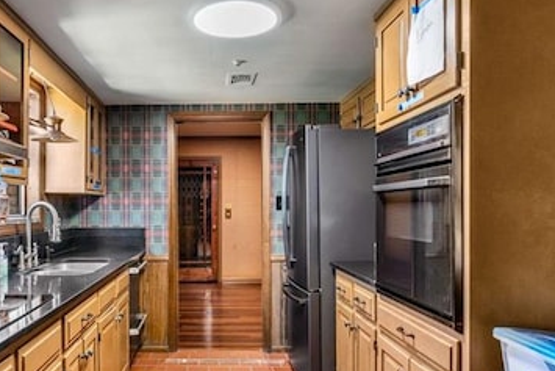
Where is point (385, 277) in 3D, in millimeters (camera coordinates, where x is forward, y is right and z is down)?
(2122, 481, 434)

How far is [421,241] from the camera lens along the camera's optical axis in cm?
182

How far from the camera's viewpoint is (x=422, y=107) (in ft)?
6.19

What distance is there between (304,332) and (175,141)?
2.09 metres

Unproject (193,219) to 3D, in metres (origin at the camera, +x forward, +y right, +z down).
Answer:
(7.75, -1.54, 0.63)

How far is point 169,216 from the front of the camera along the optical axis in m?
4.00

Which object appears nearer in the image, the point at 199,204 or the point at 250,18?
the point at 250,18

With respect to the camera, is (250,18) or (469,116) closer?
(469,116)

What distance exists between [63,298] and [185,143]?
234 inches

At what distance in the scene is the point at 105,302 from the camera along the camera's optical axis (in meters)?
2.34

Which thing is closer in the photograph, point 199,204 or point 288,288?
point 288,288

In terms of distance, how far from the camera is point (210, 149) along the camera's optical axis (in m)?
7.52

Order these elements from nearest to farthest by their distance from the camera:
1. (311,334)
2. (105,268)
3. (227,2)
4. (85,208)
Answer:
(227,2) → (105,268) → (311,334) → (85,208)

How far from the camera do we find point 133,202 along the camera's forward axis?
3.97m

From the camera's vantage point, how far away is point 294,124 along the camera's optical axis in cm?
423

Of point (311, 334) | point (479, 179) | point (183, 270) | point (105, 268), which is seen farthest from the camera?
point (183, 270)

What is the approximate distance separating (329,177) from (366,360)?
1219 mm

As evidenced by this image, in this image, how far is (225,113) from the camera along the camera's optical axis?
4.09m

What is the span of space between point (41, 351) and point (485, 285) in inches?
59.6

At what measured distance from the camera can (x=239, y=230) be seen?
7537 mm

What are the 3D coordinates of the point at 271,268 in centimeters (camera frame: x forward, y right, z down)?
(407, -8, 77)

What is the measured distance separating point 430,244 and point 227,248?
5977mm

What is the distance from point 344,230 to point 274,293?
127 centimetres
